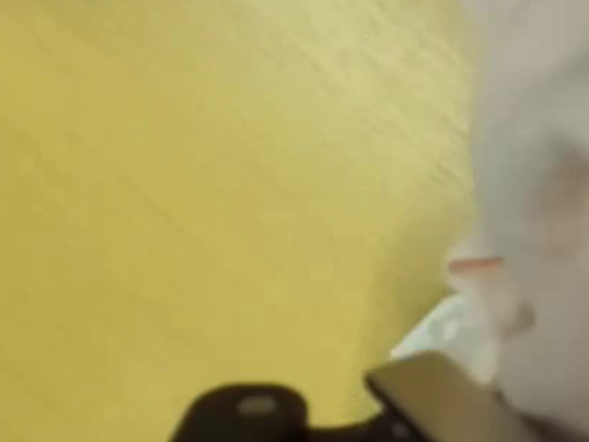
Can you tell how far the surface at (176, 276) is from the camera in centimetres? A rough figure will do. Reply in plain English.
Its depth is about 53 centimeters.

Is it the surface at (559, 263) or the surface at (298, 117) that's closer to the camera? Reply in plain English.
The surface at (559, 263) is the nearer one.

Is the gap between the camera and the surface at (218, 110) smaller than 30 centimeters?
no

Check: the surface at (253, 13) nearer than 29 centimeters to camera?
no

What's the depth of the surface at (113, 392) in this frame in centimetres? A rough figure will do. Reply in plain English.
Somewhere near 61 centimeters.

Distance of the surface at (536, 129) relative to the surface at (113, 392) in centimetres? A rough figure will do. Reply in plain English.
Around 54 centimeters.

